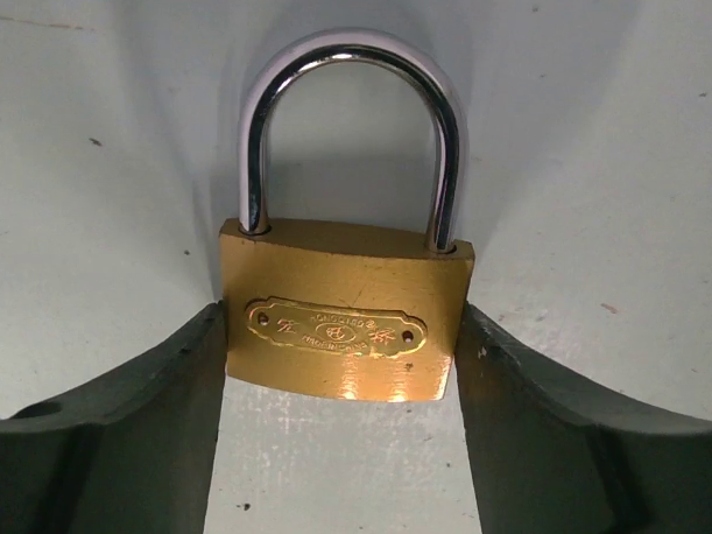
fingertip advance needed to reach the shackle seen at (344, 44) - 22mm.
the brass padlock seen at (344, 292) from gripper fingertips - 25mm.
